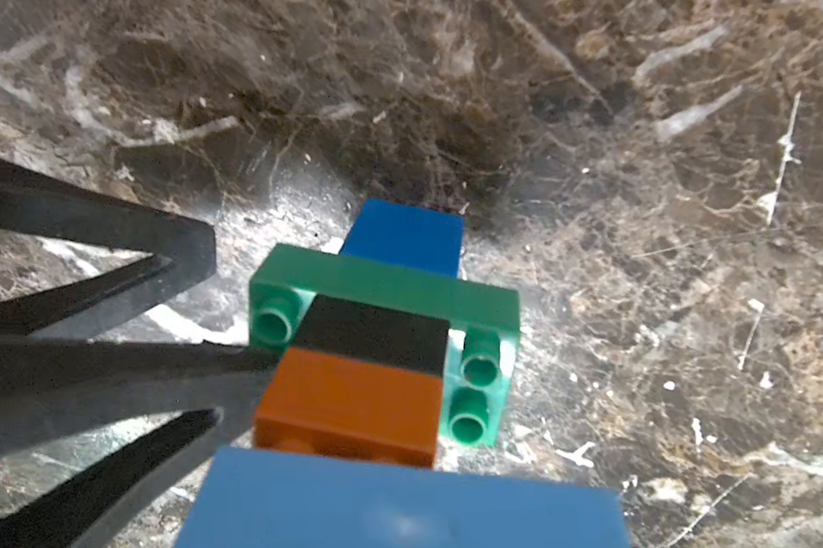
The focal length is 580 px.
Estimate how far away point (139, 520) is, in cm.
26.5
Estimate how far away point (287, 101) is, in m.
0.176
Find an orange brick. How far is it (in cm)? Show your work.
Position in the image: (341, 406)
Opposite edges: (264, 395), (439, 419)
Span in pixels = √((439 - 264)² + (419 - 395)²) = 177 px
True span ≈ 3.2 cm
Depth = focal length · true span / span in pixels = 580 · 3.2 / 177 = 10.5 cm
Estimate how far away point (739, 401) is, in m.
0.195
